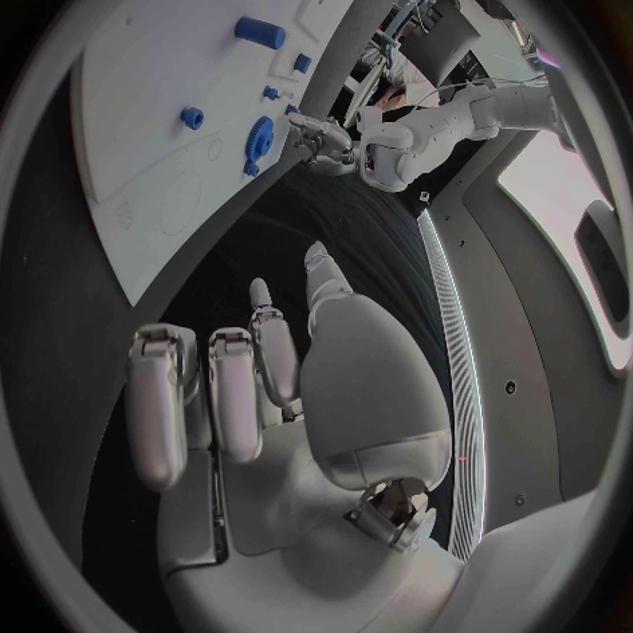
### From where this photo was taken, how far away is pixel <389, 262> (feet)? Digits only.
4.2

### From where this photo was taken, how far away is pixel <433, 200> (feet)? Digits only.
8.7

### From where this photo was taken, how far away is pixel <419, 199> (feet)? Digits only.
8.8

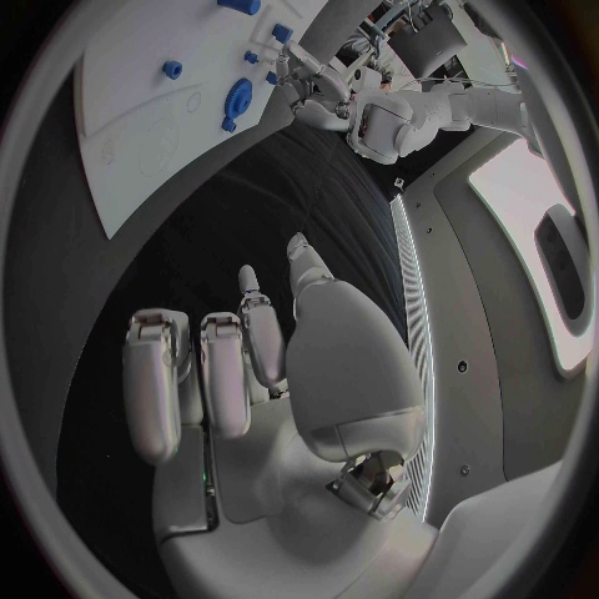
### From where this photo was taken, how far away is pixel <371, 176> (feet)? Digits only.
8.4

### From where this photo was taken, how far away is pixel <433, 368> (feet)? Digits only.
3.2

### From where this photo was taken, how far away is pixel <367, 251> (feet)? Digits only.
4.1

